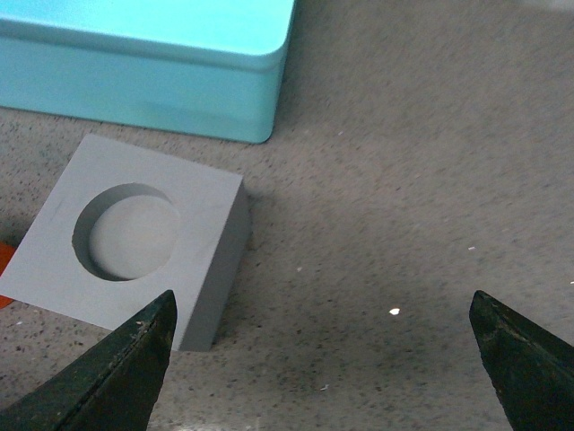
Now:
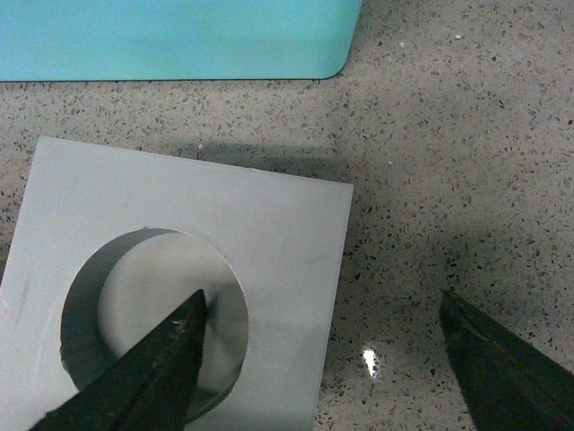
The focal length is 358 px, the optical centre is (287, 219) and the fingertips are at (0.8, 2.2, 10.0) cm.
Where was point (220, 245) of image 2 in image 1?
[171, 195]
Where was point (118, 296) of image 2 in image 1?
[107, 224]
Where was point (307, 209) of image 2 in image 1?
[218, 185]
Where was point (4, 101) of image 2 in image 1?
[40, 125]
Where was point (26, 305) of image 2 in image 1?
[58, 212]
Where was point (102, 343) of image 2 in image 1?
[89, 251]
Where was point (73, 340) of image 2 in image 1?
[79, 239]
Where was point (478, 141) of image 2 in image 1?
[343, 192]
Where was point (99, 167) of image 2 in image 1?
[115, 152]
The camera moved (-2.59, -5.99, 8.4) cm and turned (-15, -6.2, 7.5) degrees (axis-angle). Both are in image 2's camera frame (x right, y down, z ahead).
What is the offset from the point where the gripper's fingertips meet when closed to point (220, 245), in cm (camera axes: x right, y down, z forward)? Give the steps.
In image 1: (171, 195)
Lens distortion: small
Corrected for the turn = (171, 195) rotated by (15, 6.2, -7.5) degrees = (200, 113)
Parallax in y = 113 − 245 = -132 px
Pixels from centre = 113 − 219 = -106 px
Depth = (focal length × move down − pixels from centre × move ahead) ÷ parallax = (358 × (-5.99) − (-106) × 8.4) ÷ (-132) = (-2144.42 − (-890.4)) ÷ (-132) = -1254.02 ÷ (-132) = 9.5 cm
Right of the camera = (x − centre x) × depth ÷ focal length = (220 − 287) × 9.5 ÷ 358 = -1.8 cm
Down from the camera = (y − centre y) × depth ÷ focal length = (245 − 219) × 9.5 ÷ 358 = 0.7 cm
Offset = (right, down, depth) − fingertips = (-1.8, 0.7, 9.5) − (0.8, 2.2, 10.0) = (-2.6, -1.5, -0.5) cm
Is that point where the fingertips would close? maybe
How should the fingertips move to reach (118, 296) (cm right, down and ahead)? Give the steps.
In image 1: (107, 224)
Lens distortion: small
Corrected for the turn = (107, 224) rotated by (15, 6.2, -7.5) degrees = (146, 151)
Parallax in y = 151 − 296 = -145 px
Pixels from centre = 151 − 219 = -68 px
Depth = (focal length × move down − pixels from centre × move ahead) ÷ parallax = (358 × (-5.99) − (-68) × 8.4) ÷ (-145) = (-2144.42 − (-571.2)) ÷ (-145) = -1573.22 ÷ (-145) = 10.8 cm
Right of the camera = (x − centre x) × depth ÷ focal length = (118 − 287) × 10.8 ÷ 358 = -5.1 cm
Down from the camera = (y − centre y) × depth ÷ focal length = (296 − 219) × 10.8 ÷ 358 = 2.3 cm
Offset = (right, down, depth) − fingertips = (-5.1, 2.3, 10.8) − (0.8, 2.2, 10.0) = (-5.9, 0.1, 0.8) cm
Is that point where the fingertips would close? no
